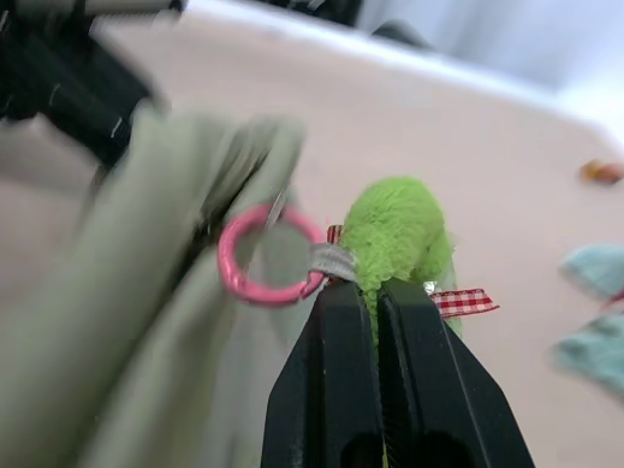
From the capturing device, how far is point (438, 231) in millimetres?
112

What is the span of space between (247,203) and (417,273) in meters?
0.050

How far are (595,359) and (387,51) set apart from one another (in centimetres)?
57.4

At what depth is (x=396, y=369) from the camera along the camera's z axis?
0.235 feet

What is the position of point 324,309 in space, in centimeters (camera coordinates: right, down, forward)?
(0.2, 1.2, 7.7)

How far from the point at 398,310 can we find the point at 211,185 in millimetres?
76

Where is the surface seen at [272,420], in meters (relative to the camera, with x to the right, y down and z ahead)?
(-0.005, 0.026, 0.065)

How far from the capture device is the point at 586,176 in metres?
0.601

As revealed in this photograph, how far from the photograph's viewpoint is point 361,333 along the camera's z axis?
7.2 cm

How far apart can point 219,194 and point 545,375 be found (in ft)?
0.916

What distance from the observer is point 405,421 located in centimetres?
6.5

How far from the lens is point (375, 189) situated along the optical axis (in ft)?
0.359

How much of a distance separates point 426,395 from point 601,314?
394mm

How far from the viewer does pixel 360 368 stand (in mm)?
67

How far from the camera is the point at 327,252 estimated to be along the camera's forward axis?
9.8cm

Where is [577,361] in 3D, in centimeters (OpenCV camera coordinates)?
(18.8, 9.0, 32.8)

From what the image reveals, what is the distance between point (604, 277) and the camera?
0.404 meters
